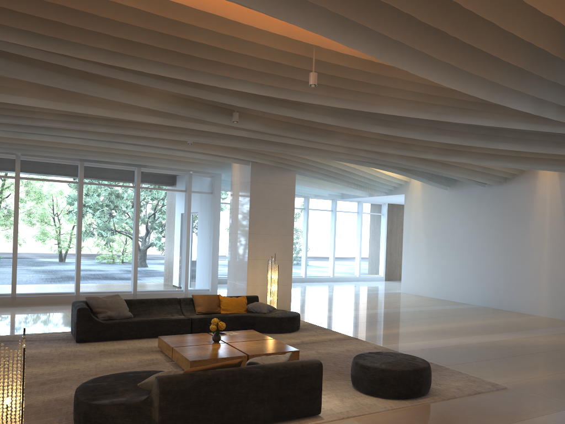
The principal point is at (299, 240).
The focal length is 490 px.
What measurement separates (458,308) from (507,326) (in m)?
2.59

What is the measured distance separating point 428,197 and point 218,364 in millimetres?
13160

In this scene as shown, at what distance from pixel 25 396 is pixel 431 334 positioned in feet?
23.5

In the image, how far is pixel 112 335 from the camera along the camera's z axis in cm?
804

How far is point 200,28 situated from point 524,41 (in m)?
3.32

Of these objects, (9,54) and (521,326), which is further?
(521,326)

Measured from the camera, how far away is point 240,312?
374 inches

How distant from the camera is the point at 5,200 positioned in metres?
11.5

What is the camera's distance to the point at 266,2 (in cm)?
365

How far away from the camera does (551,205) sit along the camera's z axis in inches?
498

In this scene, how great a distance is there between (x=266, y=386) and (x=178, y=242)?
956 cm

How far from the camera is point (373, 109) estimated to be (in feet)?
20.9

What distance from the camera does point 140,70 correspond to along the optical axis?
507cm

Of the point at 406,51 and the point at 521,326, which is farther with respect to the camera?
the point at 521,326

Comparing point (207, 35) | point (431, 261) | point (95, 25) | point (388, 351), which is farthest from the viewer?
point (431, 261)

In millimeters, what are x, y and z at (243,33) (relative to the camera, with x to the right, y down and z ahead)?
(-573, -2102, 4974)

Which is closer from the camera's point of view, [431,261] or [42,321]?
[42,321]

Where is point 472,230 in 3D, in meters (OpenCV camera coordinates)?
(5.24, -0.30, 14.82)

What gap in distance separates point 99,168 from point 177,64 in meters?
8.38

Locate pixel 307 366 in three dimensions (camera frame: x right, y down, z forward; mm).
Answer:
(82, 1262, 4902)

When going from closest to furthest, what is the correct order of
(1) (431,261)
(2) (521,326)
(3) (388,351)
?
(3) (388,351) < (2) (521,326) < (1) (431,261)

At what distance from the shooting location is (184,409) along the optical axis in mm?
4257

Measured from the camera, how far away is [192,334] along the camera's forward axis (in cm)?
776
